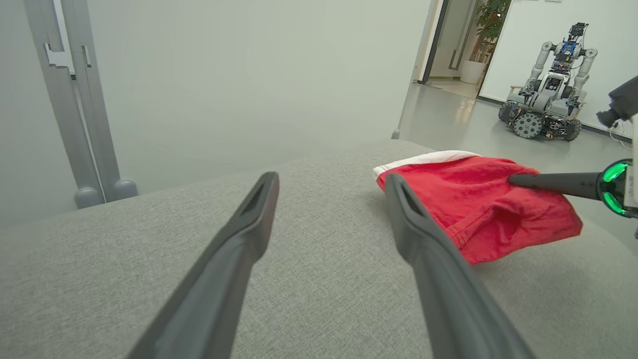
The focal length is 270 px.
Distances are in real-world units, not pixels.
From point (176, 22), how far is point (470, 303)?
623 mm

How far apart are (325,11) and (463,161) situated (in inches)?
22.14

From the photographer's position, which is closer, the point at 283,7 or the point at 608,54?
the point at 283,7

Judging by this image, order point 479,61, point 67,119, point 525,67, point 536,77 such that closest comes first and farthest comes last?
point 67,119 < point 536,77 < point 525,67 < point 479,61

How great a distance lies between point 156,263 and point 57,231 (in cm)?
12.2

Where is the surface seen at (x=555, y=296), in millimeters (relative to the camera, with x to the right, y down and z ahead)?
(241, 120, 262)

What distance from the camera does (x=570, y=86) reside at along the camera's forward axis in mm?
2233

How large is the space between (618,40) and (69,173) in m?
4.34

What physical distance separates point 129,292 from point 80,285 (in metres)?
0.04

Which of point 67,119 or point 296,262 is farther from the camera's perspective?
point 67,119

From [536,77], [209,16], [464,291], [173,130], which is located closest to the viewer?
[464,291]

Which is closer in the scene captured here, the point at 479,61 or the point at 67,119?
the point at 67,119

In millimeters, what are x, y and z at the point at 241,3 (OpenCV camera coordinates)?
(-166, -375, 545)

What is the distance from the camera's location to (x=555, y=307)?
0.25m

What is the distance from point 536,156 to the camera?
195.0cm

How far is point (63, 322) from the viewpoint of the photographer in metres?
0.17

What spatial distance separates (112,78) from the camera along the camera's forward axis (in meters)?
0.47

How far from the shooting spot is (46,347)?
16.0 cm

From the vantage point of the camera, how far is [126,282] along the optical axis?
0.21m

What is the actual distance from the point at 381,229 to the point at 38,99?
58.2 centimetres

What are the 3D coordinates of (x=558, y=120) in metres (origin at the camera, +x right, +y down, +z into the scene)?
(2.235, -0.548, 2.351)

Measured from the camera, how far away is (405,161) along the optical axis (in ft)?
1.11

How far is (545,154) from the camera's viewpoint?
202.8 cm
